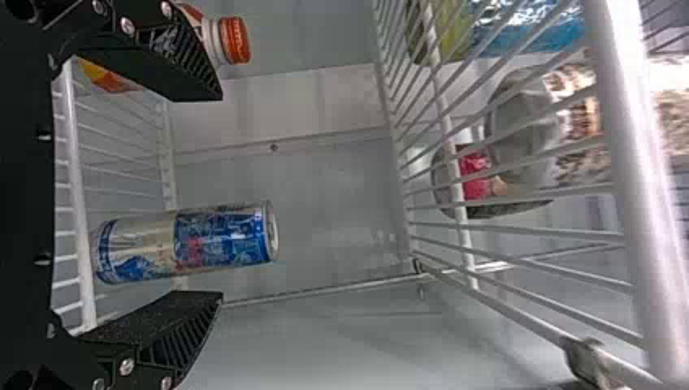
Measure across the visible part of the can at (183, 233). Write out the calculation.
True size ≈ 4.9 cm
Edge pixels: (180, 211), (189, 274)
Size in pixels = √((189 − 180)² + (274 − 211)²) = 64 px
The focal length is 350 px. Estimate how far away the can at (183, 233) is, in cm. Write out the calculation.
Depth = focal length × true size ÷ size in pixels = 350 × 4.9 ÷ 64 = 26.8 cm
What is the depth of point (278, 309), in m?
0.37
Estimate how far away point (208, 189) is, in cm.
43.8
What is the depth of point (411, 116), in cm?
44.7
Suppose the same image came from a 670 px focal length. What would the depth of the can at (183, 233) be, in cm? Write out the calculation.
Depth = focal length × true size ÷ size in pixels = 670 × 4.9 ÷ 64 = 51.3 cm
